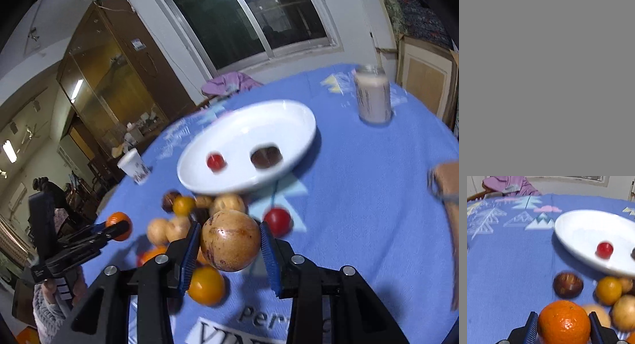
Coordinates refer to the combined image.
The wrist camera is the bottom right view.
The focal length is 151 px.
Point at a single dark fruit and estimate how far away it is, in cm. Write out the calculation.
Location: (568, 285)
Opposite edges: (552, 285), (583, 285)
Size in pixels = 583 - 552 = 31 px
Actual size ≈ 4.3 cm
Depth = focal length * actual size / size in pixels = 151 * 4.3 / 31 = 20.9 cm
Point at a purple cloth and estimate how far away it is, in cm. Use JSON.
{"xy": [511, 184], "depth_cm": 88.3}
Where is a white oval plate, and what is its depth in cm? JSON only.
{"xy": [582, 228], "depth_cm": 34.9}
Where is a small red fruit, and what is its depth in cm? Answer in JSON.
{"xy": [604, 250], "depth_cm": 25.7}
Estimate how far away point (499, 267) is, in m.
0.242
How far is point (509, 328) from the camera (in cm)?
16.9
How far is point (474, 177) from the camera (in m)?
0.958
